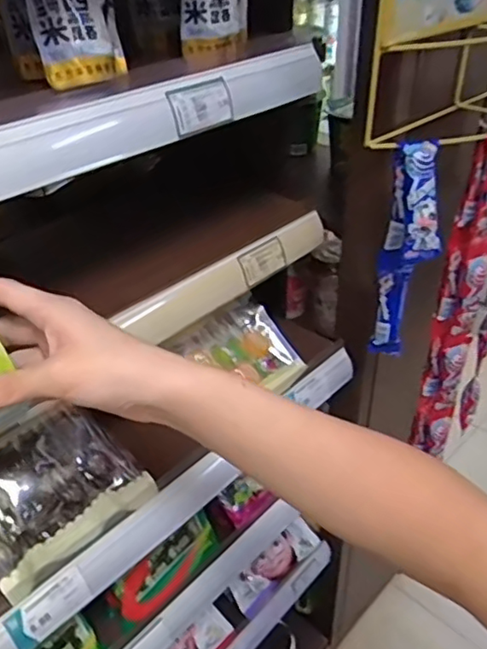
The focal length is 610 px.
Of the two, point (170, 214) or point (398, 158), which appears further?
point (170, 214)

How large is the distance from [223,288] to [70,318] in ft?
0.828

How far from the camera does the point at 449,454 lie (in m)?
1.778

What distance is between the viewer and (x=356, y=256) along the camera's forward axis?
0.708 metres

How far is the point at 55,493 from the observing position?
0.525m

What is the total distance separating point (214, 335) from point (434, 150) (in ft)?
0.983

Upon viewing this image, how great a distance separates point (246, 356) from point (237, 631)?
1.473ft

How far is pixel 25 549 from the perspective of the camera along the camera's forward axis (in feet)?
1.646

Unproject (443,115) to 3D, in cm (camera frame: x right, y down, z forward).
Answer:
(22.8, -23.7, 69.1)

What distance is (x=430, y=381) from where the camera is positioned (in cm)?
78.0

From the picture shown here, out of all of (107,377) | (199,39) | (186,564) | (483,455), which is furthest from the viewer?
(483,455)

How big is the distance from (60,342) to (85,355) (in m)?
0.020

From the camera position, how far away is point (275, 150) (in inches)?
29.03

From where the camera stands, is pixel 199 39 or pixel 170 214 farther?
pixel 170 214

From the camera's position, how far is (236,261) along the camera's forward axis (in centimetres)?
60.6

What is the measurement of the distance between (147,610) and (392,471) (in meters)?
0.408

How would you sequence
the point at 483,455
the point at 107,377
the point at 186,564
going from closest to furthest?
the point at 107,377 < the point at 186,564 < the point at 483,455

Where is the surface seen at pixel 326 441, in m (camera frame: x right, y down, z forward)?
(0.053, 0.074, 0.386)

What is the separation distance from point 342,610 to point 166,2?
1.070m

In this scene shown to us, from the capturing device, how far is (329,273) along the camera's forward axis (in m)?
0.858

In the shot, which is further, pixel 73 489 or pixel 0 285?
pixel 73 489

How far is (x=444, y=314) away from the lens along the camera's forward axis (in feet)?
2.358

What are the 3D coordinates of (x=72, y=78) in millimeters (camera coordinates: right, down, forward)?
(-125, -180, 448)
